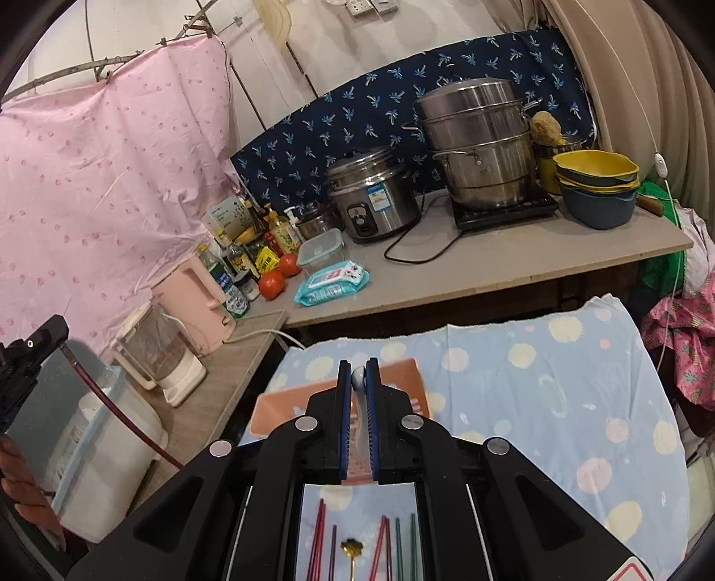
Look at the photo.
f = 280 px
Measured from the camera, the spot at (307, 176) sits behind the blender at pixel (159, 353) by 51.1 centimetres.
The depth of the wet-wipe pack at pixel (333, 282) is 65.2 centimetres.
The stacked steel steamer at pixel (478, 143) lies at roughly 49.6 centimetres from the camera.
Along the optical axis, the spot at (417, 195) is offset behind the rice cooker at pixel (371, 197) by 28.8 centimetres.
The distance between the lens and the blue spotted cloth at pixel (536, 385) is 30.9 centimetres.
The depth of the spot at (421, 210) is 86.2 centimetres.
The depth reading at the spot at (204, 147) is 84.3 centimetres.
